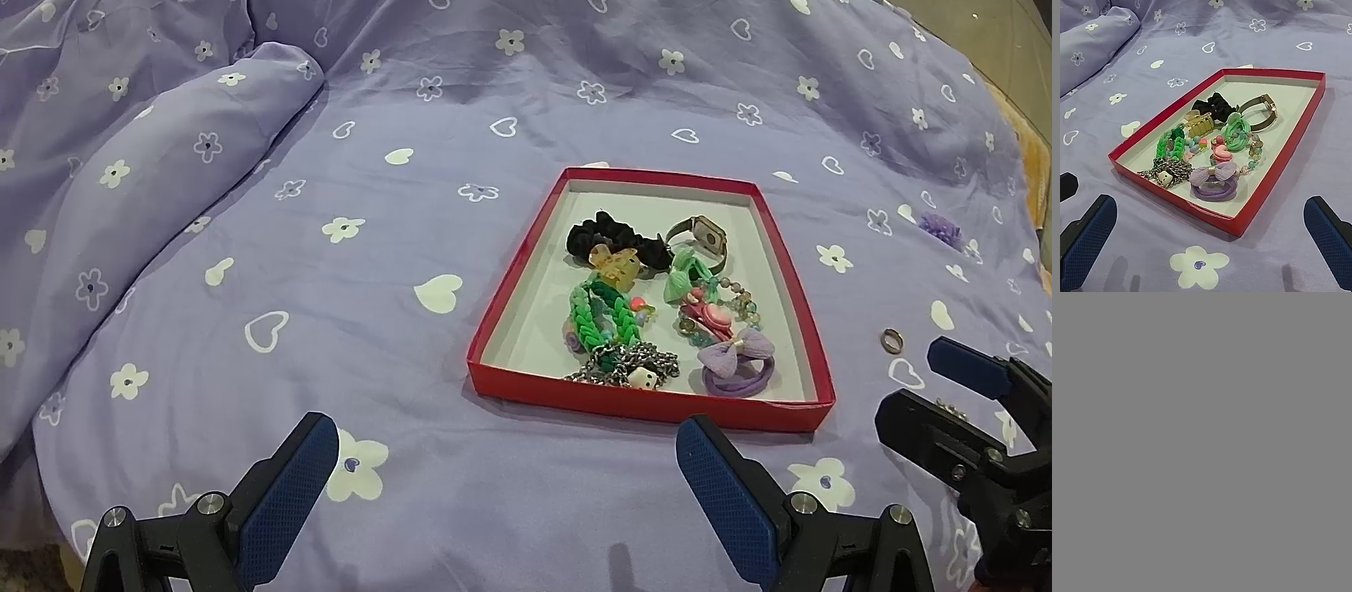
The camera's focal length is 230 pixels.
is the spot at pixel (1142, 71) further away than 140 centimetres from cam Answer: nope
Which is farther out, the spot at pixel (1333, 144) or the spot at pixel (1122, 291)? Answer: the spot at pixel (1333, 144)
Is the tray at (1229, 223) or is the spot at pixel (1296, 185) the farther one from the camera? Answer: the spot at pixel (1296, 185)
